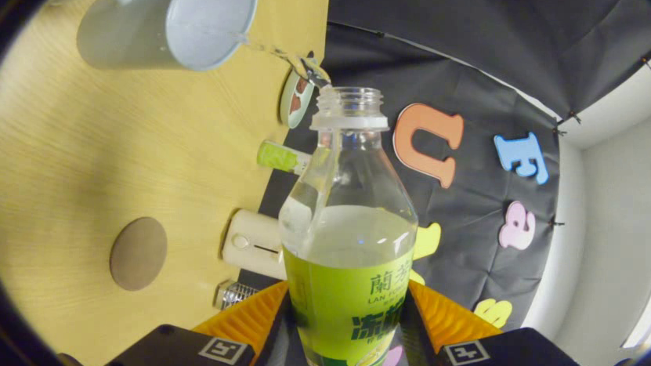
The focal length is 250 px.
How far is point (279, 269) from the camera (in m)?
0.629
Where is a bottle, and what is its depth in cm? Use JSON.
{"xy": [349, 239], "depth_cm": 9.2}
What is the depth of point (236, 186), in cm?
59.5
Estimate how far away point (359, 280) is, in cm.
9.2
